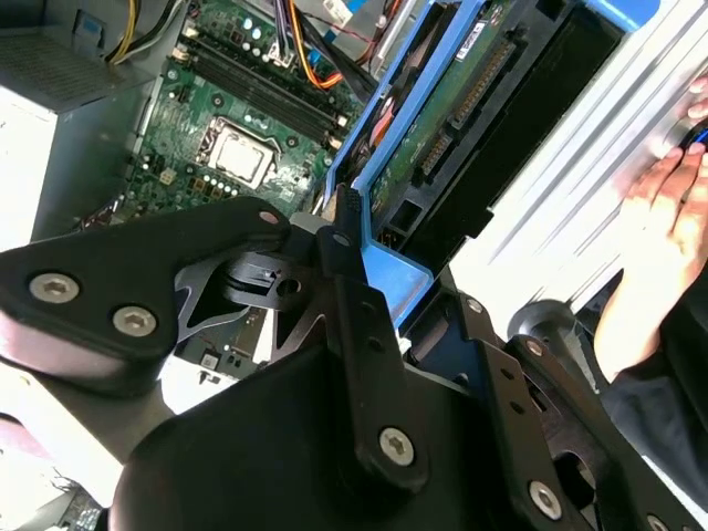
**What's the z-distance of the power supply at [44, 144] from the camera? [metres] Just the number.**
0.275

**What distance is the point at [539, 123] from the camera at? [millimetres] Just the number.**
115

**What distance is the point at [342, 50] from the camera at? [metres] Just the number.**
0.337

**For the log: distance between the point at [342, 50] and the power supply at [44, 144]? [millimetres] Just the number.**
216

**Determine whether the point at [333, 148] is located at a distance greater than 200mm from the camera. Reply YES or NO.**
YES.

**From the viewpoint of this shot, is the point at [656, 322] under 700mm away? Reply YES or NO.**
YES.

